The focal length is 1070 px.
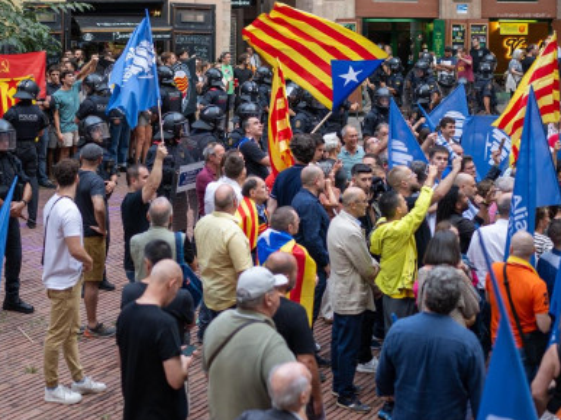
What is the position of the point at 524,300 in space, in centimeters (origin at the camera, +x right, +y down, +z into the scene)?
(159, 59, 699)

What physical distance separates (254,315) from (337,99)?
255 inches

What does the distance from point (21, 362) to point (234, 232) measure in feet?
9.74

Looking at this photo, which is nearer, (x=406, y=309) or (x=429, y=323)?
(x=429, y=323)

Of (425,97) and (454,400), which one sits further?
(425,97)

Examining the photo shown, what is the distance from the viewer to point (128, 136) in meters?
18.4

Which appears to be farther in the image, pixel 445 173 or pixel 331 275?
pixel 445 173

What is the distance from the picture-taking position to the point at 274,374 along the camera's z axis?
482 centimetres

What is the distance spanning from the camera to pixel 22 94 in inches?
548

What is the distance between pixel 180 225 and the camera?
38.1ft

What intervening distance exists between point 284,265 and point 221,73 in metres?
14.2

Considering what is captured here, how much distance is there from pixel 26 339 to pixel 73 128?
7.68 m

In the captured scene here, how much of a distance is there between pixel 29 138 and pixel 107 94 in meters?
3.84

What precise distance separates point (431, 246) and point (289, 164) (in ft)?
14.9

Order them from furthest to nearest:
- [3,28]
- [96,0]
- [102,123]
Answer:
[96,0] > [3,28] > [102,123]

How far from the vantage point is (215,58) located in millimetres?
26783

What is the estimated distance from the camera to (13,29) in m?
18.9

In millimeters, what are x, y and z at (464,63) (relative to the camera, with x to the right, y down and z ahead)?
(4027, -3219, 23308)

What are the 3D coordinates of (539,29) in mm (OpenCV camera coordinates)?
(7533, -5240, 30875)

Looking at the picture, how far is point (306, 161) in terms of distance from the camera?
10.2 meters

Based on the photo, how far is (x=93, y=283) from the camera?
10036mm

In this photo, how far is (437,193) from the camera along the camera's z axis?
29.7 feet

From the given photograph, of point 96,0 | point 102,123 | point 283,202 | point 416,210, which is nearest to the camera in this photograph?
point 416,210
